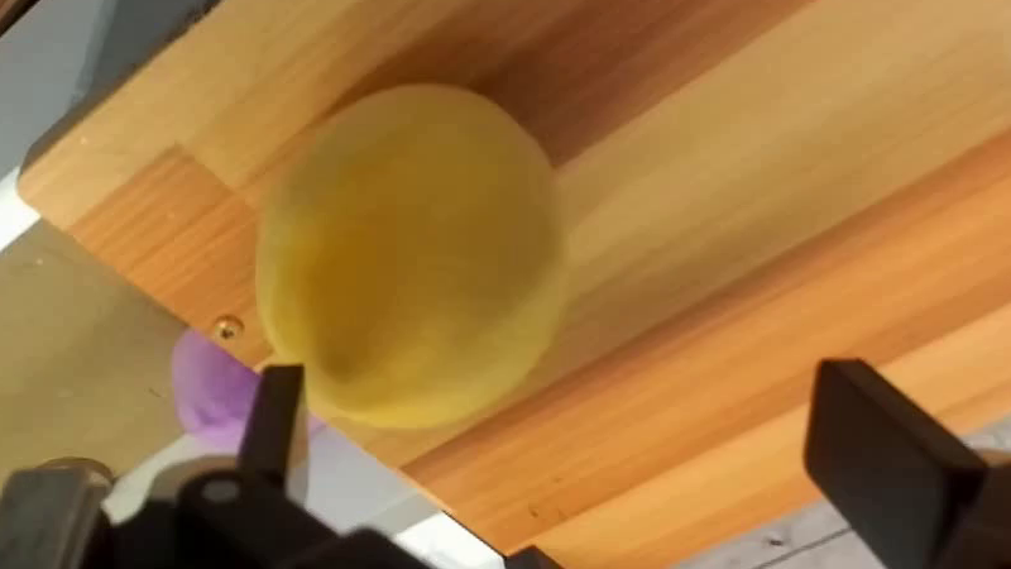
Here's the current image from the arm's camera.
Q1. depth of the plushy
Use meters. Digits only.
A1. 0.165

Q2. Is the plushy's width under 0.1 meters?
A2. yes

